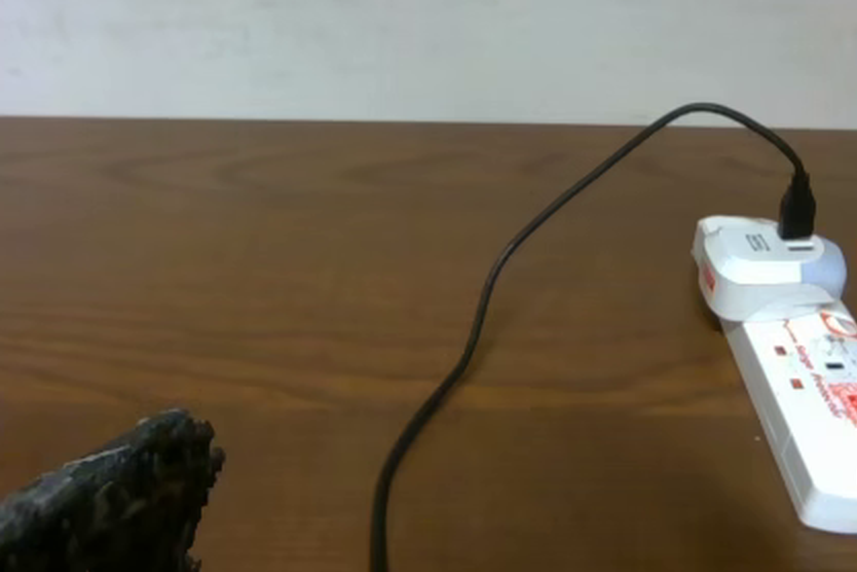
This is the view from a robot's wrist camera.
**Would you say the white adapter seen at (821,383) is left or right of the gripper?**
It's right for the white adapter seen at (821,383).

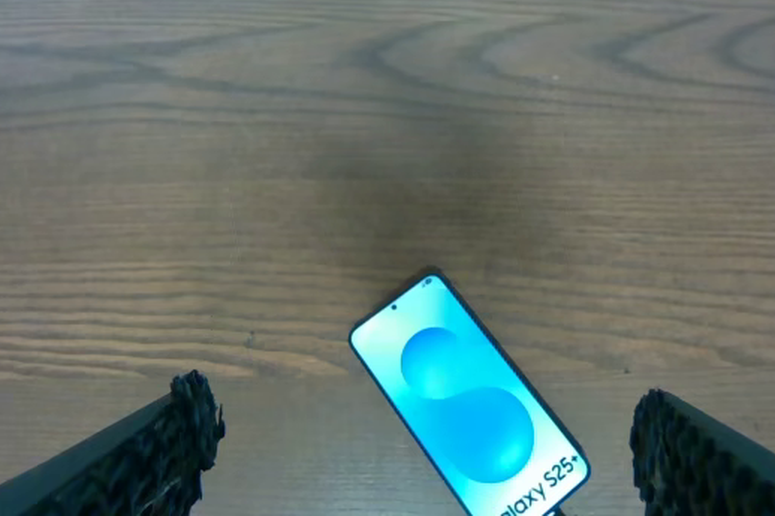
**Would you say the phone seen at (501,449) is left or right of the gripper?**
It's right for the phone seen at (501,449).

